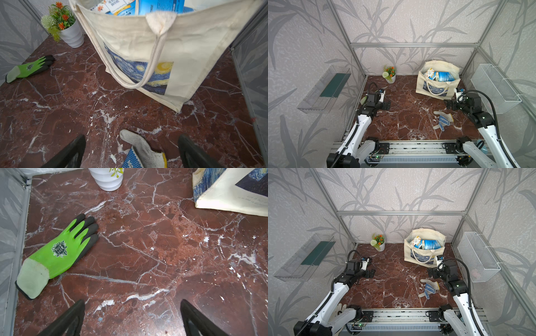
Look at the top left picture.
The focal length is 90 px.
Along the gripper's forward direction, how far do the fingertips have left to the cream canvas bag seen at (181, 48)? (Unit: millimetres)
104

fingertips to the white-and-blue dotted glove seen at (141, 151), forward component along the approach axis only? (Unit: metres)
0.111

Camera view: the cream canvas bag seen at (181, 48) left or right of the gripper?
right

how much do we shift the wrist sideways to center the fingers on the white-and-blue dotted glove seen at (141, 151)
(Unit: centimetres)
3.3 right

